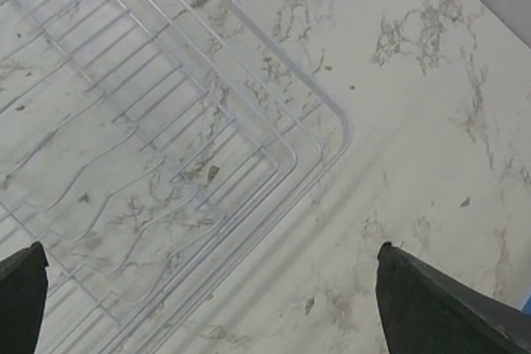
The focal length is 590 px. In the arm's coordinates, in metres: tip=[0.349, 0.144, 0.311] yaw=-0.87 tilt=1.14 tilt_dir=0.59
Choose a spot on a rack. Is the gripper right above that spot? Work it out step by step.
Rack: at (3, 68)
Spot straight below the gripper: (115, 314)
Gap right in the picture ≈ -0.093 m
Gap up in the picture ≈ 0.182 m
Picture right, in the arm's axes = (cos(yaw), sin(yaw)) = (cos(-0.87), sin(-0.87)) = (0.645, -0.764)
Picture up, in the arm's axes = (-sin(yaw), cos(yaw)) = (0.764, 0.645)
Move = gap right * picture right + gap up * picture up = -0.093 * (0.645, -0.764) + 0.182 * (0.764, 0.645) = (0.079, 0.188) m
New position = tip + move = (0.349, 0.144) + (0.079, 0.188) = (0.428, 0.332) m
Length of the move = sqrt(0.079^2 + 0.188^2) = 0.204 m
Lined up (within 0.02 m)? 0.204 >= 0.02, so no
